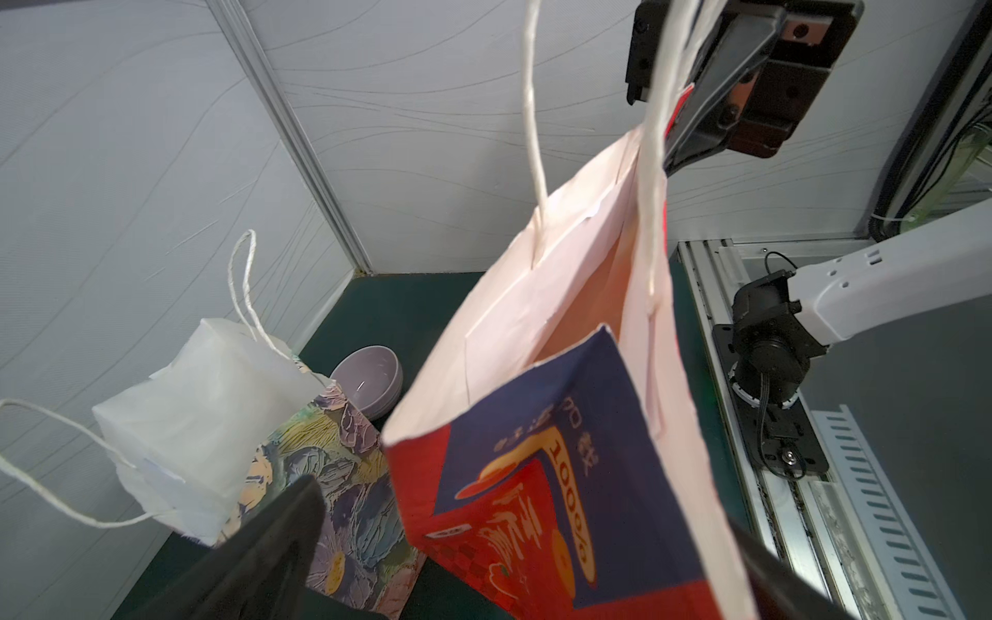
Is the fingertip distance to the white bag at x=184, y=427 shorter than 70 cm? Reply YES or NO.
YES
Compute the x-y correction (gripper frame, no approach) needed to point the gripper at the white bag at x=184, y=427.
left 29.3 cm / down 16.5 cm
